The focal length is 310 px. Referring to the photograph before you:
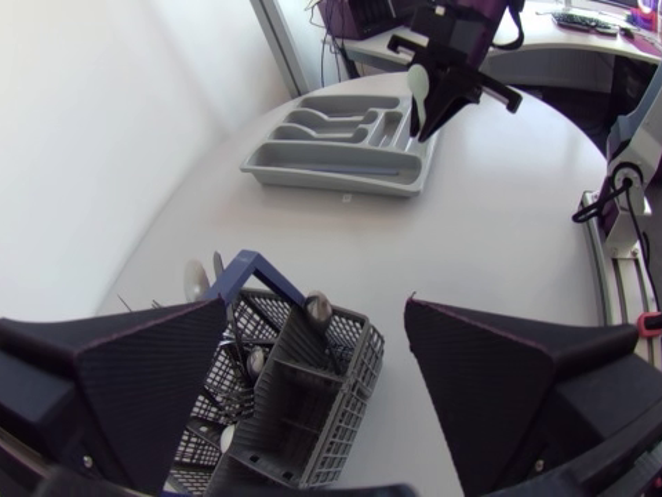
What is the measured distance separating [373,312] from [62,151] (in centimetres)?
67.5

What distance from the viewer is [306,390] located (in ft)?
1.03

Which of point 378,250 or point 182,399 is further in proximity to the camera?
point 378,250

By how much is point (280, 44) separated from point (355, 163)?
50.6 centimetres

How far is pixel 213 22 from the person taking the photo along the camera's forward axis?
2.528ft

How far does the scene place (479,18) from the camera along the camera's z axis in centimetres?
20.5

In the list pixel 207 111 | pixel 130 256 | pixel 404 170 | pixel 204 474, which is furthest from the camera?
pixel 207 111

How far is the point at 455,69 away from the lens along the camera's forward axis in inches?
9.89

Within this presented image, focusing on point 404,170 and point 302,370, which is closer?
point 302,370

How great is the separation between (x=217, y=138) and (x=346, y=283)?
710 millimetres

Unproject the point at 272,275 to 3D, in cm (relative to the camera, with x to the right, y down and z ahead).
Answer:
(-4.5, 2.1, 23.9)

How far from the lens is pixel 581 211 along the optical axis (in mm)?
340

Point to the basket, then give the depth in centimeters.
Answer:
(298, 380), 27.8 centimeters

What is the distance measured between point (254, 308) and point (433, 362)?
27.6 centimetres

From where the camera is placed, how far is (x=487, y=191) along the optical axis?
1.473 feet

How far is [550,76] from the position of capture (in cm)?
153.8

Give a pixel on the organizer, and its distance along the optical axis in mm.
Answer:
(334, 145), 554 mm

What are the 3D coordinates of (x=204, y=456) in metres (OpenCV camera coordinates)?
(-0.139, 0.243, 0.281)

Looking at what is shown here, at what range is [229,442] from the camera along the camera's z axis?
0.704ft
